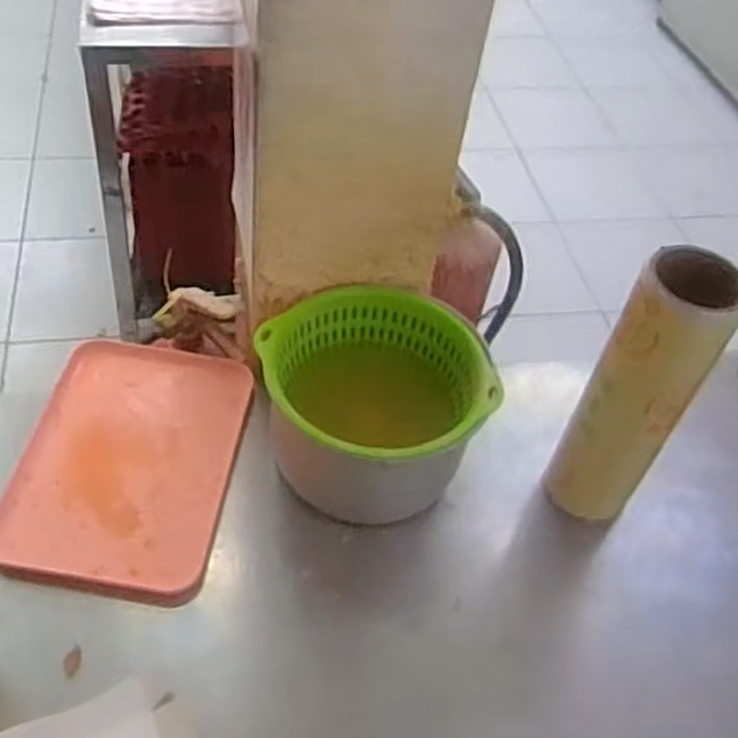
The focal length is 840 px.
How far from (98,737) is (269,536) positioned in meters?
0.251

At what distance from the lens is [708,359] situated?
2.551 feet

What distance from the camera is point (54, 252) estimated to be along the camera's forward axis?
2.325 meters

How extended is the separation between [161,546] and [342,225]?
1.242 feet

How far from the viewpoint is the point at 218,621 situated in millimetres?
816

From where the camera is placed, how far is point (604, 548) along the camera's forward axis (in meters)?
0.950

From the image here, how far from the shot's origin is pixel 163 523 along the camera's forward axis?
2.846ft

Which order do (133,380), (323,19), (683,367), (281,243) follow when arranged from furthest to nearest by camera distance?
(133,380) → (281,243) → (683,367) → (323,19)

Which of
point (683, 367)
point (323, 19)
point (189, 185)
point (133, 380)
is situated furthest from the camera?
point (189, 185)

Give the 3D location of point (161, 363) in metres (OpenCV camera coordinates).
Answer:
(-0.254, -0.006, 1.013)

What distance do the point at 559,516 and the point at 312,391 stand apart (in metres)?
0.313

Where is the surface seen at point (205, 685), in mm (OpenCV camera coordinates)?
(-152, 291, 772)

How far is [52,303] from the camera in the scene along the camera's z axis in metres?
2.333

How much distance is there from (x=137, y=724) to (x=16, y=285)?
1833 millimetres

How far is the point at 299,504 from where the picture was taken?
0.905m

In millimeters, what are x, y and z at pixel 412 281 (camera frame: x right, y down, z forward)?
(47, -98, 945)

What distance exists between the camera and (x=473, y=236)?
106.8 cm

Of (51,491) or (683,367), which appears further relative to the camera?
(51,491)

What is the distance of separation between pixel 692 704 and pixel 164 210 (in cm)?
149.2

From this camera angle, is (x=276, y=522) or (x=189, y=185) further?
(x=189, y=185)

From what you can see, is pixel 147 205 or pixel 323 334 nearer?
pixel 323 334

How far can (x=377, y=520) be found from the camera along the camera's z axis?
34.93 inches

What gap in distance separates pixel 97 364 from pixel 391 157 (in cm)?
43.6
